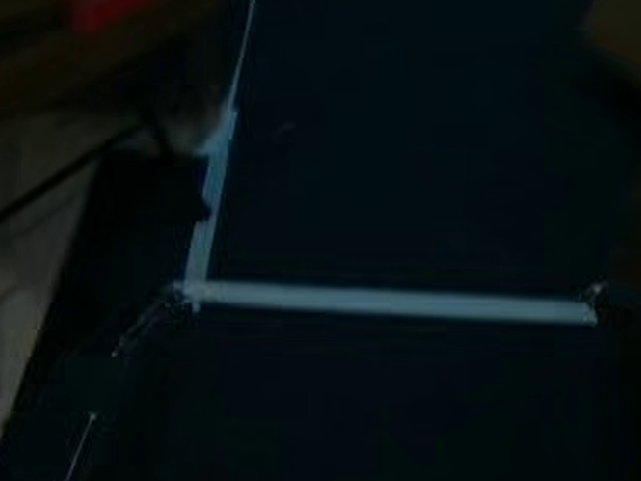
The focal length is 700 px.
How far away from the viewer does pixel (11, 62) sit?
25.4 in
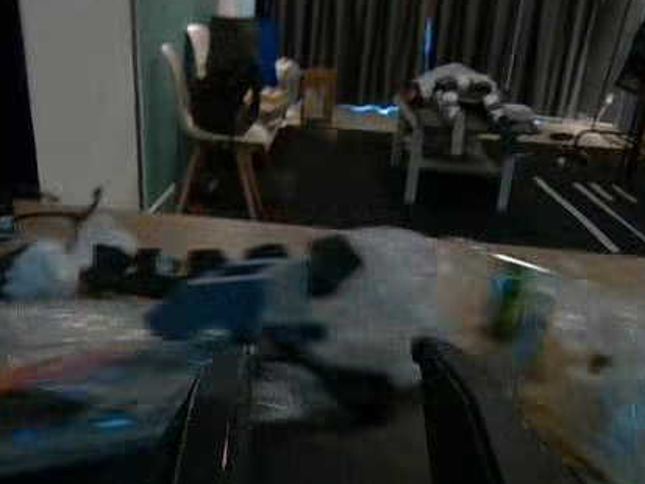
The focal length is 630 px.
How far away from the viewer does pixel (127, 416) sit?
10.0 in
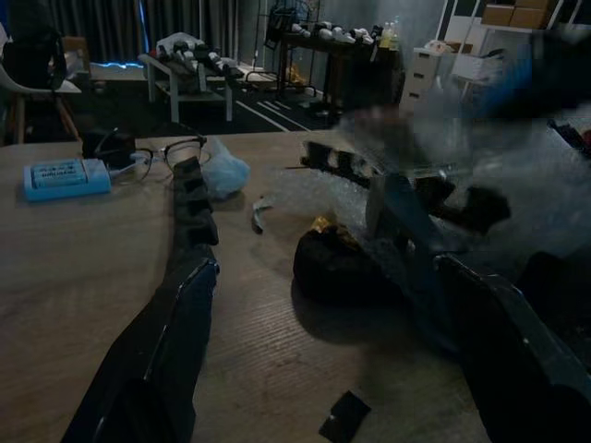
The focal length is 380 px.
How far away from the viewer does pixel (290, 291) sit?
11.8 in
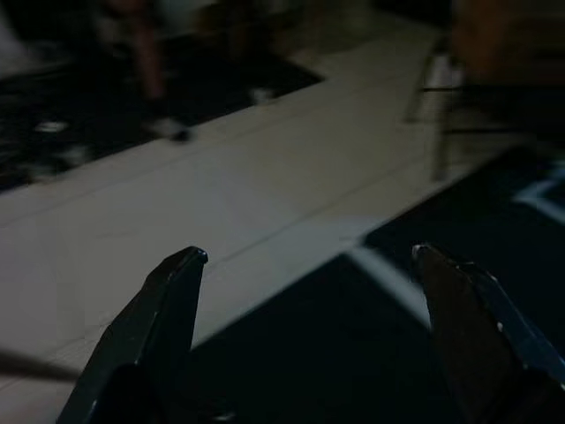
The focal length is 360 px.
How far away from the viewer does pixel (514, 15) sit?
34.9 in
